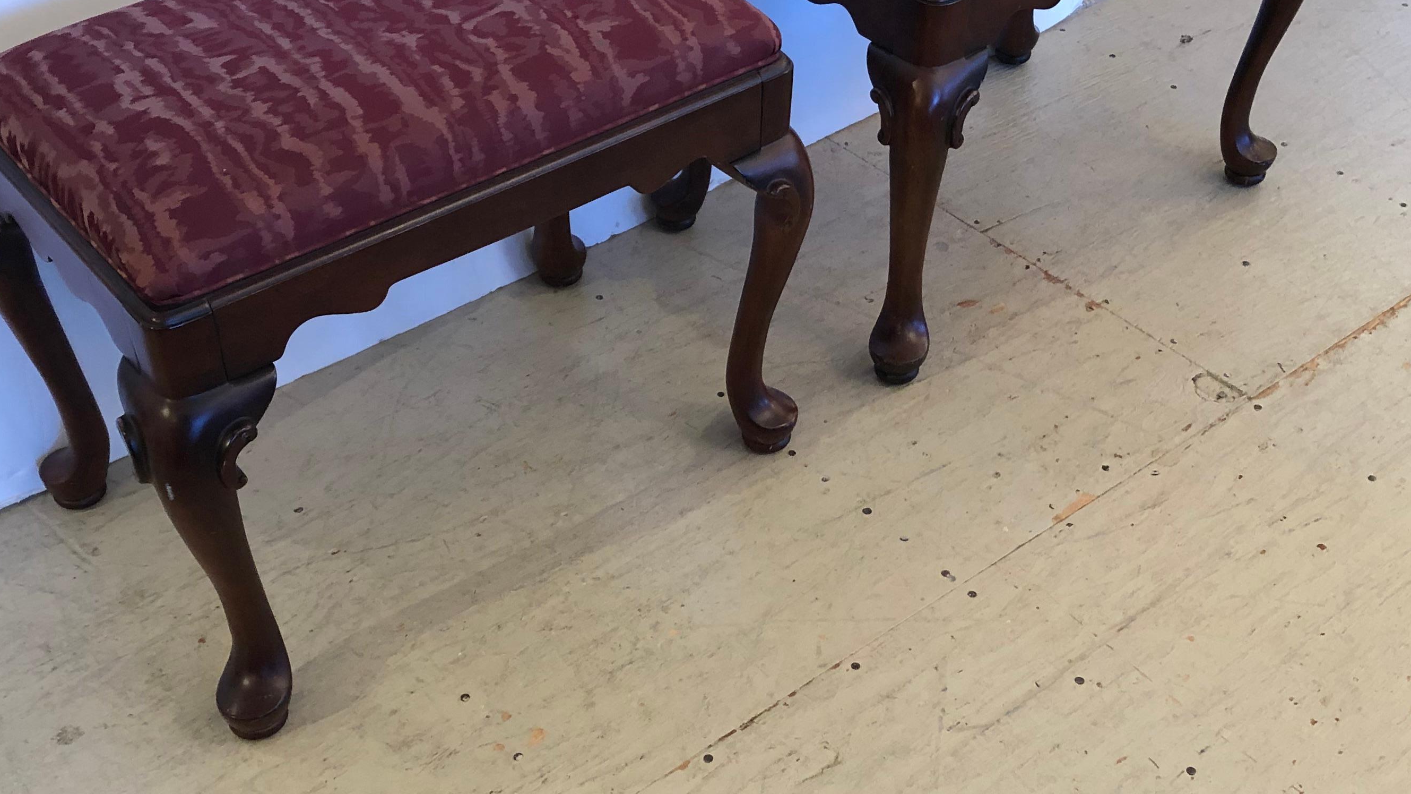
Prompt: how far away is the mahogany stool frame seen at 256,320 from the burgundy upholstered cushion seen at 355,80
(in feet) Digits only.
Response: 0.6

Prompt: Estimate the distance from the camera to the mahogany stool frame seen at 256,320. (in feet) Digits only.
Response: 4.9

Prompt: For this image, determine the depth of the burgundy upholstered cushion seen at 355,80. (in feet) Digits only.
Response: 5.0

